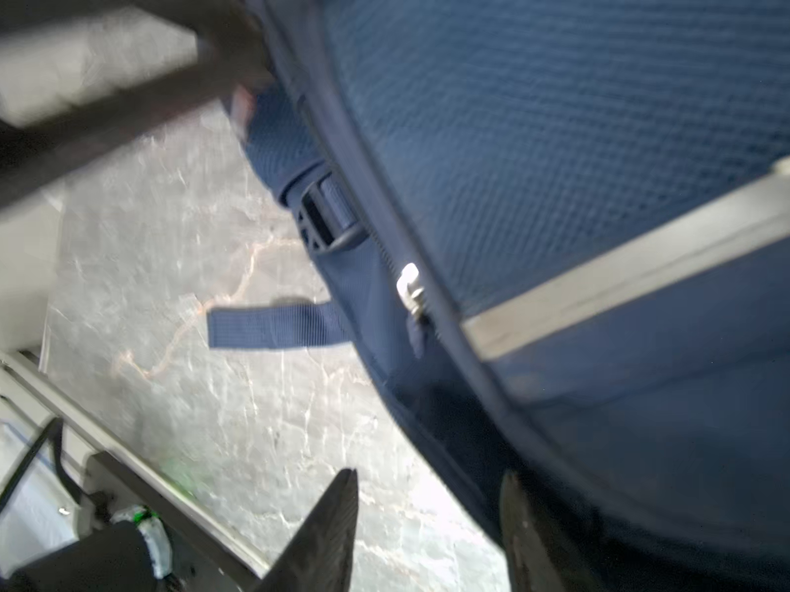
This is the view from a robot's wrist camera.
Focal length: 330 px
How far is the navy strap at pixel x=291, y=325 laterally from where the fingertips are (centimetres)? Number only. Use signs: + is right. -8.2
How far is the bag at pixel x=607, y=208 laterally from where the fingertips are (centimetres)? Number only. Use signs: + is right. +3.5
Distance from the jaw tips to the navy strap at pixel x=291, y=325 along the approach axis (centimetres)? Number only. 10.9
